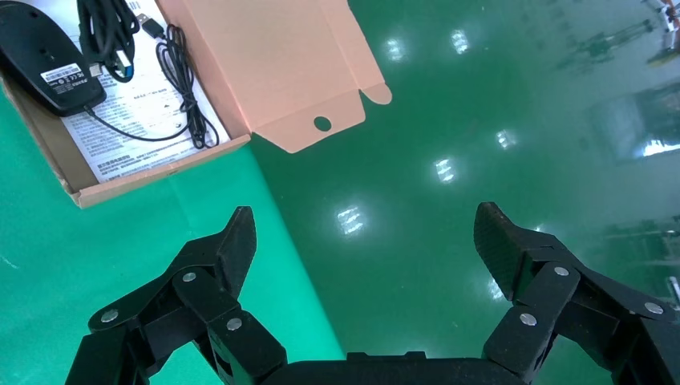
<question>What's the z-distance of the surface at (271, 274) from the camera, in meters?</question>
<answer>Depth: 0.43 meters.</answer>
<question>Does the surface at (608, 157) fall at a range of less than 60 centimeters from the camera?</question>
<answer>No</answer>
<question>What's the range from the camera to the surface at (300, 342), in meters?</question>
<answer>Roughly 0.44 meters.</answer>
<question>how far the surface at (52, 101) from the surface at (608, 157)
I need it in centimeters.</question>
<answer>Estimated: 101 centimeters.</answer>
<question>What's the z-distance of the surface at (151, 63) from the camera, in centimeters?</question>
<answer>Approximately 40 centimeters.</answer>
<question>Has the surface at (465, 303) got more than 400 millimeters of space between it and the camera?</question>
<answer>Yes</answer>
